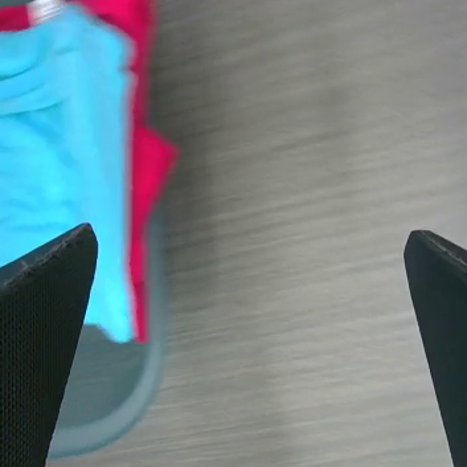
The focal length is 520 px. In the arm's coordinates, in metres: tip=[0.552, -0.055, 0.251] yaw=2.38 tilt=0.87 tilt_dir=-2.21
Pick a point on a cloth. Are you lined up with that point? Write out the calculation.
Cloth: pixel (11, 132)
Where the gripper would land, going straight down: (306, 195)
Gap right in the image ~ -0.201 m
Gap up in the image ~ 0.044 m
Image right, in the arm's axes = (cos(yaw), sin(yaw)) = (cos(2.38), sin(2.38)) = (-0.724, 0.690)
Image up, in the arm's axes = (-sin(yaw), cos(yaw)) = (-0.690, -0.724)
Move = gap right * image right + gap up * image up = -0.201 * (-0.724, 0.690) + 0.044 * (-0.690, -0.724) = (0.115, -0.171) m
New position = tip + move = (0.552, -0.055) + (0.115, -0.171) = (0.667, -0.226) m
Distance to move = sqrt(0.115**2 + (-0.171)**2) = 0.206 m
Lined up (within 0.02 m)? 0.206 >= 0.02, so no
